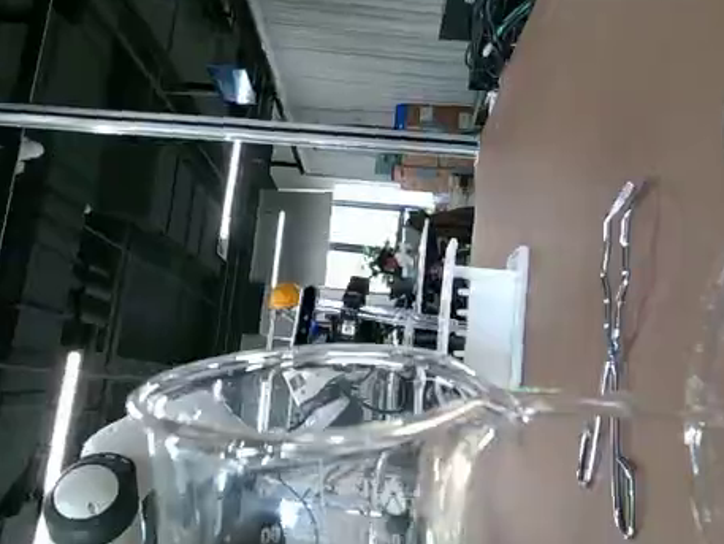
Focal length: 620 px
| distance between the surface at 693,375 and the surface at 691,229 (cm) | 8.1 |
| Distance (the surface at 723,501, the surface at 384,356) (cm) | 19.2 |
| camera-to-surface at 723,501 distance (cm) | 27.9 |
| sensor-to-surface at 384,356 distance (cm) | 21.5 |
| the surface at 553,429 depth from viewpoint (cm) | 56.4 |
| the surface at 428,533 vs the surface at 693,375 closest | surface at 428,533 |
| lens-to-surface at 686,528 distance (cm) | 30.9 |
